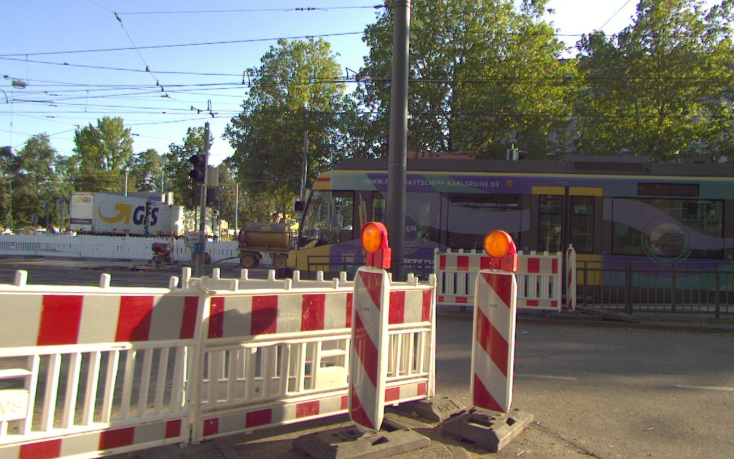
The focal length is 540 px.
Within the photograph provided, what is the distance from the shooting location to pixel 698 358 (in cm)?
736

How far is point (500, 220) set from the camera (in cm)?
1278

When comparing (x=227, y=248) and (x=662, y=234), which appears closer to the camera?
(x=662, y=234)

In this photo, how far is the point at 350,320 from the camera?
13.2 ft

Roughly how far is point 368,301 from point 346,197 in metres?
9.34

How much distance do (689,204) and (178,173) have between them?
2972 cm

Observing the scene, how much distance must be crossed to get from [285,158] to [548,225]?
33.6 m

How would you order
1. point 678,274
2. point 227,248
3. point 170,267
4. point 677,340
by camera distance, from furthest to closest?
point 227,248 > point 170,267 > point 678,274 > point 677,340

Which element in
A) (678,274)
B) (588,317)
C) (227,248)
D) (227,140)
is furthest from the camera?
(227,140)

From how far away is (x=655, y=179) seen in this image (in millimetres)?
12760

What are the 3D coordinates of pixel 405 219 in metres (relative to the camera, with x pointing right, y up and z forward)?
(0.86, 0.22, 12.79)

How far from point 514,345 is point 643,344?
6.52ft

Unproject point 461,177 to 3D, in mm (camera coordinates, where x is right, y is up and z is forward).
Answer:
(2122, 1149, 12799)

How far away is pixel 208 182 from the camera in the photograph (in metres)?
10.7

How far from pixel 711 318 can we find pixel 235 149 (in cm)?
4062

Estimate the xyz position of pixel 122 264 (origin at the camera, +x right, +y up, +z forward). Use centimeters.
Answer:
(-984, -135, 2074)

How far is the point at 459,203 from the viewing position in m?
12.8

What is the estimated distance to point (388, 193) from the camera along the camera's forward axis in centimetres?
1052

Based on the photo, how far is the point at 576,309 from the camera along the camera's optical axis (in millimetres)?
9894

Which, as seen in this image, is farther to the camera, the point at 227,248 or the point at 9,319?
the point at 227,248

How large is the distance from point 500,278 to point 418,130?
28323mm

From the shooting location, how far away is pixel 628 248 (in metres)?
12.7

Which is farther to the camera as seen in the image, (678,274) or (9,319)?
(678,274)
